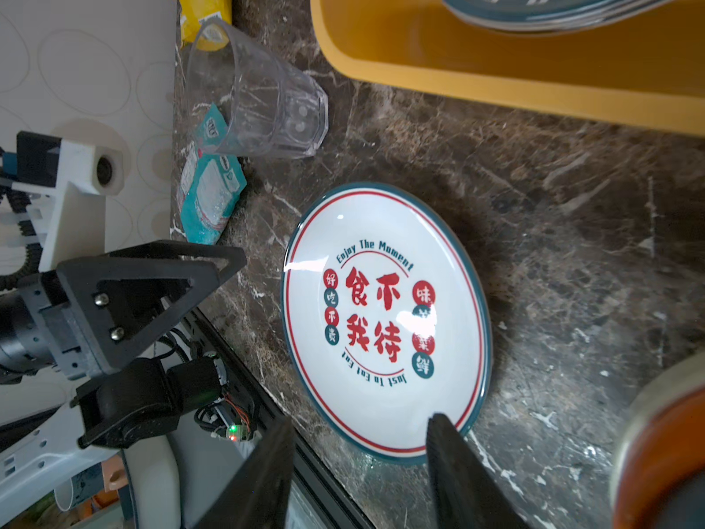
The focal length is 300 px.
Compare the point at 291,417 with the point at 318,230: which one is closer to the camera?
point at 318,230

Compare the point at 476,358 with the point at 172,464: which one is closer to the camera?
point at 476,358

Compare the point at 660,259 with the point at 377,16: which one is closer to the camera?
point at 660,259

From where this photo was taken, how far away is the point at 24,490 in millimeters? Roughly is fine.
308

